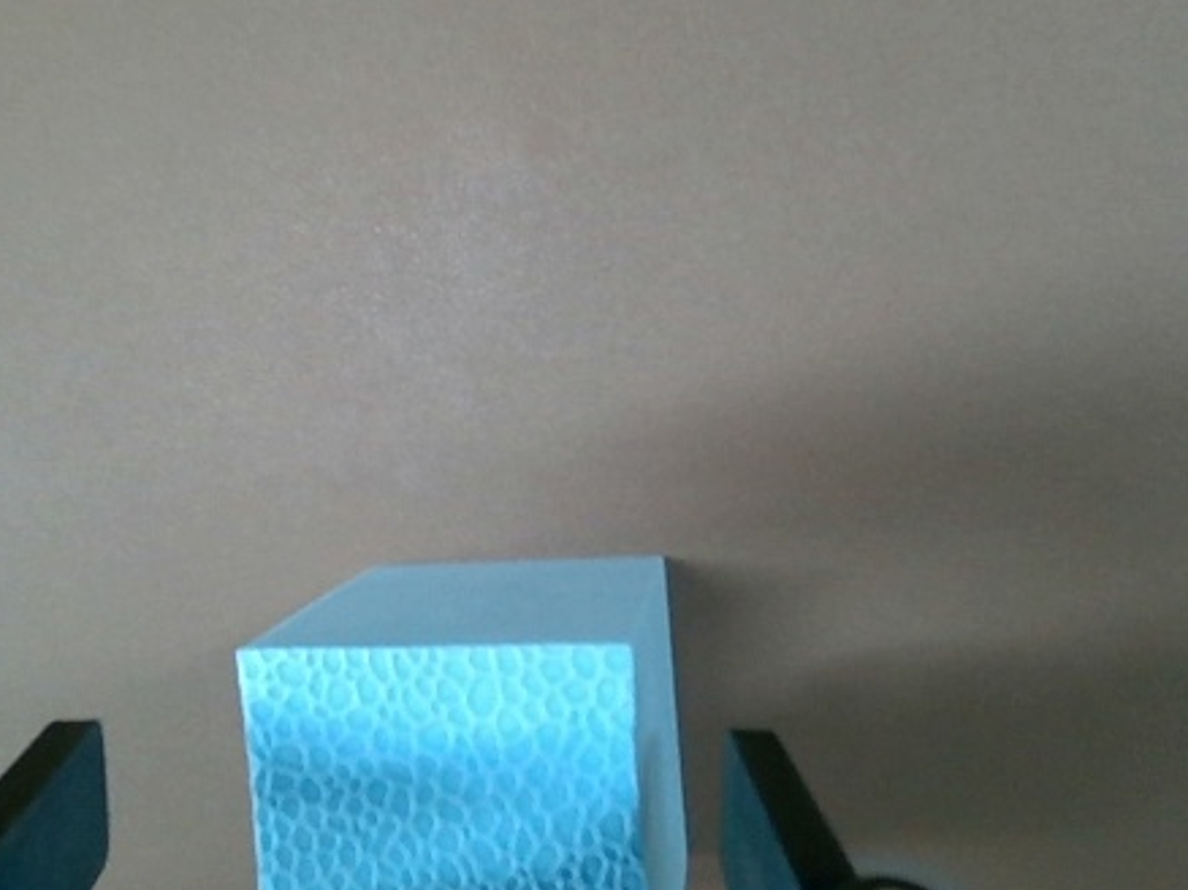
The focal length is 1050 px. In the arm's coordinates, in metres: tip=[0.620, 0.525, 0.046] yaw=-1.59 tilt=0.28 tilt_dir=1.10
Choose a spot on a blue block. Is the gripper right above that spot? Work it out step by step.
Blue block: pixel (457, 796)
Spot straight below the gripper: (423, 750)
Error right in the picture ≈ 0.009 m
Error up in the picture ≈ -0.001 m
Picture right, in the arm's axes = (cos(yaw), sin(yaw)) = (cos(-1.59), sin(-1.59)) = (-0.019, -1.000)
Picture up, in the arm's axes = (-sin(yaw), cos(yaw)) = (1.000, -0.019)
Move = error right × picture right + error up × picture up = 0.009 × (-0.019, -1.000) + (-0.001) × (1.000, -0.019) = (-0.001, -0.009) m
New position = tip + move = (0.620, 0.525) + (-0.001, -0.009) = (0.619, 0.516) m
Length of the move = √((-0.001)² + (-0.009)²) = 0.009 m
Lined up (within 0.02 m)? 0.009 < 0.02, so yes
